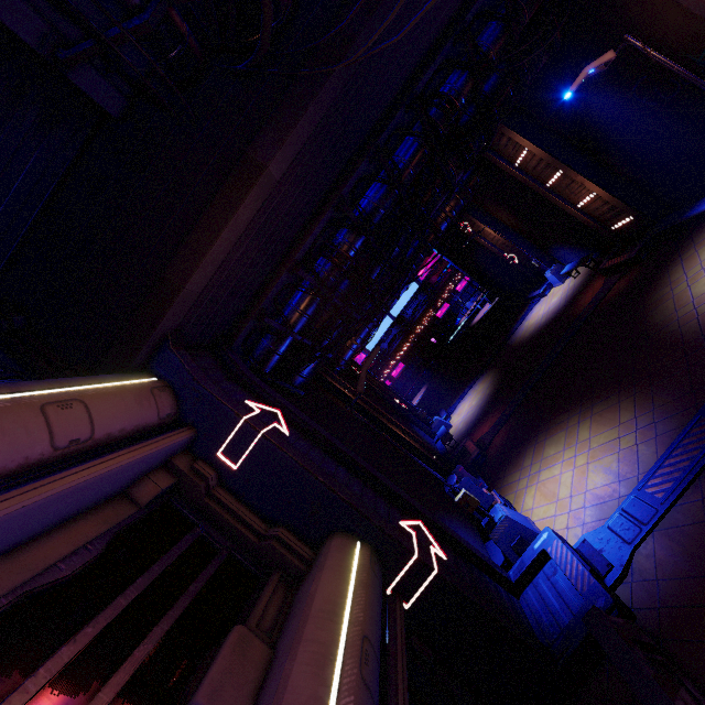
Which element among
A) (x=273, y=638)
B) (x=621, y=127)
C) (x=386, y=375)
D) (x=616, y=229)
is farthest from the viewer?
(x=386, y=375)

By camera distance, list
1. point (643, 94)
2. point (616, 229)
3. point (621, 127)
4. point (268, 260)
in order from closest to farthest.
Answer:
point (268, 260)
point (643, 94)
point (621, 127)
point (616, 229)

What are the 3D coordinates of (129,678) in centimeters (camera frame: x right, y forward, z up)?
(-220, 348, -321)

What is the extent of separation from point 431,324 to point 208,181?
169 ft

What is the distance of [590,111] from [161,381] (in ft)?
52.3

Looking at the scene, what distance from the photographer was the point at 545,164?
15000 millimetres

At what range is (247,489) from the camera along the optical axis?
6.39 metres

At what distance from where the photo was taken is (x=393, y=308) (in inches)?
1623

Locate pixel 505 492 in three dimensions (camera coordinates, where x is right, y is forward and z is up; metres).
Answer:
(5.00, 11.55, -4.60)

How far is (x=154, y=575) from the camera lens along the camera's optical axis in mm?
4535

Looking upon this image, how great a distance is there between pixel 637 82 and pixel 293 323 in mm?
12555

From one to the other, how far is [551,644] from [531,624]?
40.2 inches

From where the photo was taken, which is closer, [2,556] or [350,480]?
[2,556]

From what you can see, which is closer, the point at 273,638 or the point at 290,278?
the point at 273,638

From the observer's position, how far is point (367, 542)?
6.16 metres

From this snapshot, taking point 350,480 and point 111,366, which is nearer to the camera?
point 111,366

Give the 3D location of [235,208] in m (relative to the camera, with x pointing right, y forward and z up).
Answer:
(-1.99, 5.99, 2.44)

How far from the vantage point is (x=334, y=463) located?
7.93 m

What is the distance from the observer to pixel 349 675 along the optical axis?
3.64 meters

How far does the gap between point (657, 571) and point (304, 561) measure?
5911 mm

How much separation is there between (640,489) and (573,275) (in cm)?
1556

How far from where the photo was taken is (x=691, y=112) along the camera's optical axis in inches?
408

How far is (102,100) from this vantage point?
6.08 m
